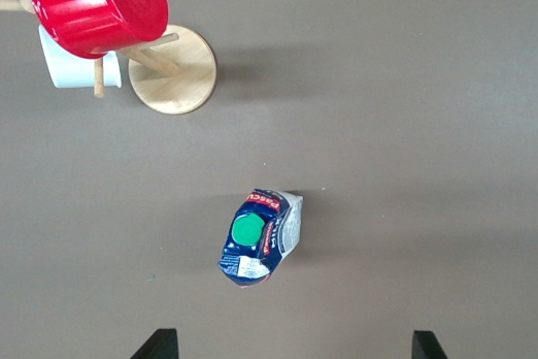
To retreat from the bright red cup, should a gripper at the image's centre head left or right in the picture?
Right.
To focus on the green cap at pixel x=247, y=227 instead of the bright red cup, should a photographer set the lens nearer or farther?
Farther.
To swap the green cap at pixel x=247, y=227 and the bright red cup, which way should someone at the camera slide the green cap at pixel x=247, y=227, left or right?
Left.
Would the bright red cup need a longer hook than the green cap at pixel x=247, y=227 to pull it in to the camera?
No.
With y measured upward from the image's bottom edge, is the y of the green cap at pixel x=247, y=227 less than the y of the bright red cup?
Yes.
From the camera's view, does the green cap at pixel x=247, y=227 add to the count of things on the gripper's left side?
Yes.
